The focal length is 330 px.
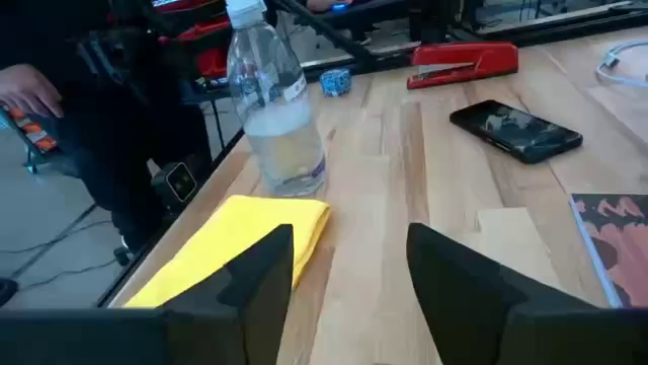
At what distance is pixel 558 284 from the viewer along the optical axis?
243 mm

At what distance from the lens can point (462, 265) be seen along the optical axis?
0.244 ft

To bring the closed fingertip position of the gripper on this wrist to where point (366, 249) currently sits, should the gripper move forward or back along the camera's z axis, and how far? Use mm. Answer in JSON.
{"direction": "forward", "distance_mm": 208}

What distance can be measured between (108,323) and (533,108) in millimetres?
534

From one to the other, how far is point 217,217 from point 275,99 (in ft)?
0.522

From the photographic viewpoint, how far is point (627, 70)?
18.73 inches

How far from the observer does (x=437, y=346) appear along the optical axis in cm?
8.5

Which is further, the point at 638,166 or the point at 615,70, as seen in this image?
the point at 615,70

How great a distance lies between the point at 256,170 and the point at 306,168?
130 millimetres

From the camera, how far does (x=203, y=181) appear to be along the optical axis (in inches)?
19.80

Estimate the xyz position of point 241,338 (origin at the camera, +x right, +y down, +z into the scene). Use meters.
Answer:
(-0.014, 0.026, 0.056)

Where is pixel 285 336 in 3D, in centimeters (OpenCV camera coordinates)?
(-2.9, 12.3, 26.5)

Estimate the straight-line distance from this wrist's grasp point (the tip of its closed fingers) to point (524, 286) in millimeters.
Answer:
53

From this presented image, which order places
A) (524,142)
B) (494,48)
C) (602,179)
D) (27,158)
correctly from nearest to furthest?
1. (602,179)
2. (524,142)
3. (494,48)
4. (27,158)

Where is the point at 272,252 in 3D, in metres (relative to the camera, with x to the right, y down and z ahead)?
(-0.012, 0.017, 0.080)

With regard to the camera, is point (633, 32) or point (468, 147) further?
point (633, 32)

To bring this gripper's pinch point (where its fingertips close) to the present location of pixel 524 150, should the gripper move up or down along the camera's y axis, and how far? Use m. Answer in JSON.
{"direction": "up", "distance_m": 0.056}

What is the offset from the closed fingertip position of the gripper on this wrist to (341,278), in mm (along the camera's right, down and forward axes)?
(8, 67, 189)

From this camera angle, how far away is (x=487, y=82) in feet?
1.817

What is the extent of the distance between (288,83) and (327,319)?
0.228 m

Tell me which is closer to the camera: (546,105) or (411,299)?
(411,299)

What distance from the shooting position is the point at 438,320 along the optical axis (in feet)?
0.274

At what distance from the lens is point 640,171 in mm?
311

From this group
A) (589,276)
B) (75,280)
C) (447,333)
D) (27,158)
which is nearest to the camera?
(447,333)

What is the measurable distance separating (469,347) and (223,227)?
33.8 centimetres

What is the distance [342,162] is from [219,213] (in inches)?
6.94

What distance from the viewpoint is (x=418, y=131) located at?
475 millimetres
